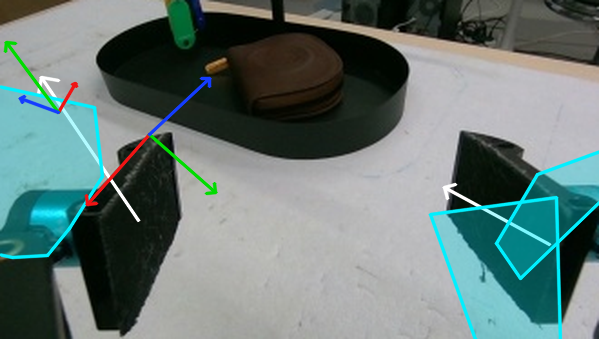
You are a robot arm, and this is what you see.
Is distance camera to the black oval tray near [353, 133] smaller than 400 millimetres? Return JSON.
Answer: {"result": true}
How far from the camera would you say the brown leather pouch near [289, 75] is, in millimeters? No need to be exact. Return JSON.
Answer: {"result_mm": 306}
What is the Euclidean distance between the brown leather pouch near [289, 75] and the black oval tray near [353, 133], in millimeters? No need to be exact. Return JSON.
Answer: {"result_mm": 77}
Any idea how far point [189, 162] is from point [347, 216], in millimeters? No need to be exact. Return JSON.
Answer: {"result_mm": 121}
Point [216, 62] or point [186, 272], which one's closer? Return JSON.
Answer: {"result": "point [186, 272]"}
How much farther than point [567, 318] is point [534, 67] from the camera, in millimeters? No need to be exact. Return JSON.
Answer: {"result_mm": 180}
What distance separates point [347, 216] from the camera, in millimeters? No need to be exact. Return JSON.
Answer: {"result_mm": 229}
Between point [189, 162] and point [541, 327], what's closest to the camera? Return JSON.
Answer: {"result": "point [541, 327]"}
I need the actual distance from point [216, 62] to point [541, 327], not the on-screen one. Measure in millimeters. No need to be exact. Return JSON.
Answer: {"result_mm": 328}
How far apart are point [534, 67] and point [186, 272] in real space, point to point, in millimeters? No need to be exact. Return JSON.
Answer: {"result_mm": 338}
